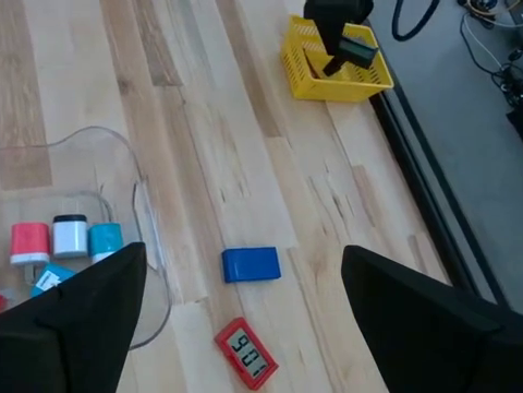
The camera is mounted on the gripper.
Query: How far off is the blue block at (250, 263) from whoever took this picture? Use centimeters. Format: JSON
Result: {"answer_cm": 38.5}
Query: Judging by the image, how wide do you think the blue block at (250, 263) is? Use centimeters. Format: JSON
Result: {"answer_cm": 3.4}
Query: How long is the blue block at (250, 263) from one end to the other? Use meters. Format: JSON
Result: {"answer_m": 0.065}
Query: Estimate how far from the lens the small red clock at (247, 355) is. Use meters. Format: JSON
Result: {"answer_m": 0.353}
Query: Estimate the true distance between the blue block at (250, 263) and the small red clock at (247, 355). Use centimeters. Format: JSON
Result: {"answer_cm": 9.2}
